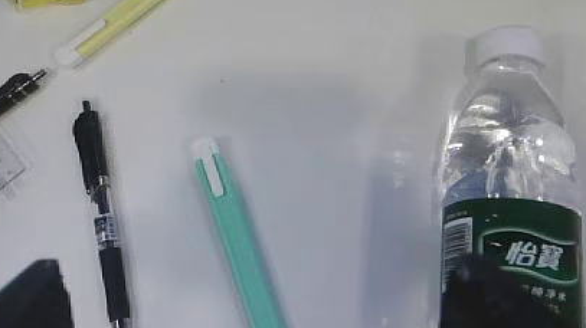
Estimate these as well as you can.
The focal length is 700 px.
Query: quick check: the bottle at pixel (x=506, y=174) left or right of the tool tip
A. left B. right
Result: B
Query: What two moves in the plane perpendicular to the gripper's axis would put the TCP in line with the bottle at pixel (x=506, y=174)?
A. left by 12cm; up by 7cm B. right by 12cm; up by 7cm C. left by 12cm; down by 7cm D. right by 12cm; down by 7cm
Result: D
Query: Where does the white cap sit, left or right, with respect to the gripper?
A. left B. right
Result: B
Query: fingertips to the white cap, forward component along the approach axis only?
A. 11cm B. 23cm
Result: B
